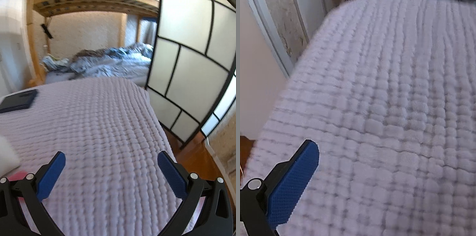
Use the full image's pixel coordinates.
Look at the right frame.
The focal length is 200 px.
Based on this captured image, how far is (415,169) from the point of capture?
0.118m

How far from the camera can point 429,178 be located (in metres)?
0.113

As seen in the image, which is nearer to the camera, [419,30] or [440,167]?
[440,167]

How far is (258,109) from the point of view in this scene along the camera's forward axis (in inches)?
33.62

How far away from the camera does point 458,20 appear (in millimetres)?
183

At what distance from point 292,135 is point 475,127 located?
132 mm

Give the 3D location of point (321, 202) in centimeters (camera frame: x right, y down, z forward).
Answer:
(-2.4, 5.3, 11.5)

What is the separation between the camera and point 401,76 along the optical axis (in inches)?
6.03

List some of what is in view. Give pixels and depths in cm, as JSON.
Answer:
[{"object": "bed", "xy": [402, 88], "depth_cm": 14.7}]

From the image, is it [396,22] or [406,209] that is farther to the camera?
[396,22]

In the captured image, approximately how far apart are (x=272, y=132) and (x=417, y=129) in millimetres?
107

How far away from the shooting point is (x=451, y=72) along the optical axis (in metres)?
0.149

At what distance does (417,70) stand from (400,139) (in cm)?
6.3

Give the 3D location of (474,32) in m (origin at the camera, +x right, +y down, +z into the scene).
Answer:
(0.123, -0.090, 0.171)

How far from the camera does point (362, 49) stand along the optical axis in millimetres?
173

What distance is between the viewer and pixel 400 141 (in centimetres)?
12.8

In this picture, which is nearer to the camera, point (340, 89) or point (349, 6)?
point (340, 89)
